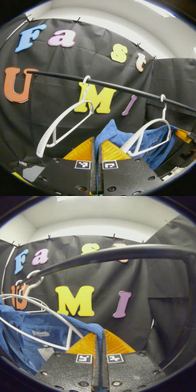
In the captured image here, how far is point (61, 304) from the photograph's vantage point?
681 mm

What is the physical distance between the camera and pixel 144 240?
90.5cm

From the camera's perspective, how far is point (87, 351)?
0.074 metres

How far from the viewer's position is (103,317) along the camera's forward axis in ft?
2.371

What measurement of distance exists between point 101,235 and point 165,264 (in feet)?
2.620

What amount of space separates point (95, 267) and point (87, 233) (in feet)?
1.895

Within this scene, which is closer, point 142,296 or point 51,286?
point 51,286

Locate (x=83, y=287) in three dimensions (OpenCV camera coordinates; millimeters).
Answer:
(-117, -58, 720)

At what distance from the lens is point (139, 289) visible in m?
0.808

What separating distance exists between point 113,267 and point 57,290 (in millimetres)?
559

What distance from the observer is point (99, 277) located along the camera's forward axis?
2.464 feet

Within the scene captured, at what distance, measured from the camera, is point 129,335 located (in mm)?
743

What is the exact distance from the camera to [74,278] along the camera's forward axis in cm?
72.0

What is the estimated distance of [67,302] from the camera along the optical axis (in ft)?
2.259

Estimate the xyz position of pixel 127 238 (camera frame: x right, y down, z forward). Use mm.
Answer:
(367, -809, 865)

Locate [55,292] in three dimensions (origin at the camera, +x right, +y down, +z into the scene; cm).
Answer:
(-36.2, -1.1, 68.8)

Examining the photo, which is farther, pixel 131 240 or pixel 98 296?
pixel 131 240

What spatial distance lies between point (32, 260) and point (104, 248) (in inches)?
30.81

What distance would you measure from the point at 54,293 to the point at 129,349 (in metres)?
0.743

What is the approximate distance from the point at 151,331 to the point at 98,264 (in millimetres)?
969
